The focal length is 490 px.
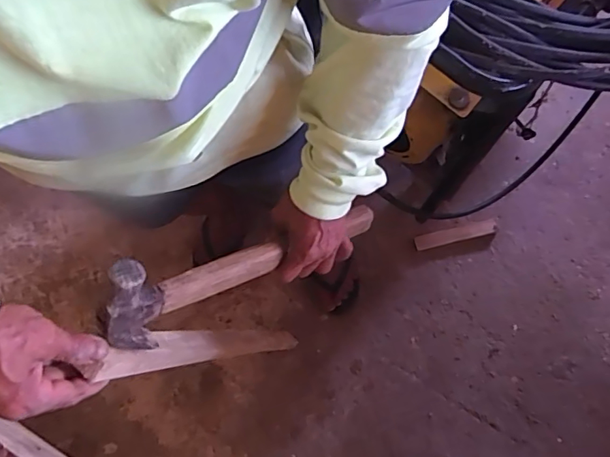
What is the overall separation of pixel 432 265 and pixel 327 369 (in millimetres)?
356

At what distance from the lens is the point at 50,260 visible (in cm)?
124.3

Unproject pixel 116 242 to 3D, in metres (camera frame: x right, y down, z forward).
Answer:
(-0.452, 0.035, 1.269)

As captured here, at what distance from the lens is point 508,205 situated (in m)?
1.20

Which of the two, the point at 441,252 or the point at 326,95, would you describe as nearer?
the point at 326,95

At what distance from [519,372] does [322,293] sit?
50.0cm

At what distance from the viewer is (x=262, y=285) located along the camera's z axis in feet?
3.99

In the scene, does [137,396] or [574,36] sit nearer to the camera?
[574,36]

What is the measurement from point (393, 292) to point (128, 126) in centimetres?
95.8

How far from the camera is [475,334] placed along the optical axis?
1136 mm

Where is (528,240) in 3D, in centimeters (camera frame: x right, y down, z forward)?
(56.1, 3.0, 118.0)

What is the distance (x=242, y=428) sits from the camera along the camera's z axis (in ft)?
3.71

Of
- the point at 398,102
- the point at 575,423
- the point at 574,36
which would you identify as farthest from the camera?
the point at 575,423

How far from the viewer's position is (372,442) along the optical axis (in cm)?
110.8

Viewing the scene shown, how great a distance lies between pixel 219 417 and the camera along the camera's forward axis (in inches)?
44.95

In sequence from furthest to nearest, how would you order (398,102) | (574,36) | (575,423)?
(575,423), (574,36), (398,102)

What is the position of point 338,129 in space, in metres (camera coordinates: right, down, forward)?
(0.032, -0.089, 0.446)

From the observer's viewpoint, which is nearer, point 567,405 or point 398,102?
point 398,102

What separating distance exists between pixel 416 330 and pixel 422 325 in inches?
0.80

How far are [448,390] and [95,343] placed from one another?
0.90 metres

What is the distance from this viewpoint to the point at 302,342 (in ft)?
3.85

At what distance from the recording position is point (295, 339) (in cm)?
114.1

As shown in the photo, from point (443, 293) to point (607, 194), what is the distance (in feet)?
1.68
